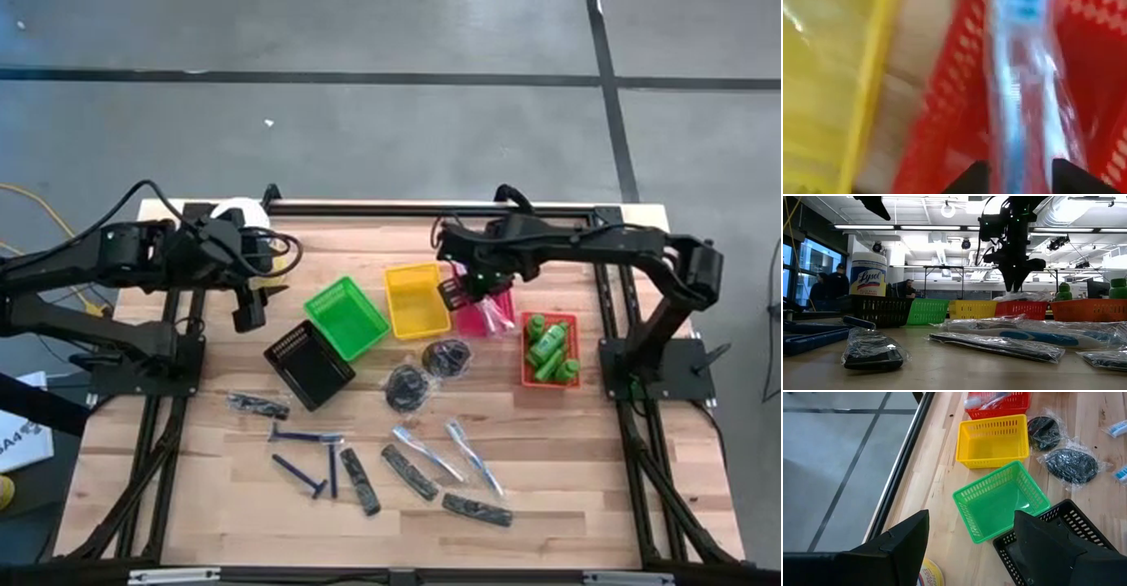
What is the full left/right, up/down, forward/back move of the jaws toward the bagged toothbrush near 1020,81?
Options: 0.1 cm to the left; 2.3 cm down; 2.5 cm forward | 0.1 cm to the left; 2.3 cm up; 2.5 cm forward
-> 0.1 cm to the left; 2.3 cm up; 2.5 cm forward
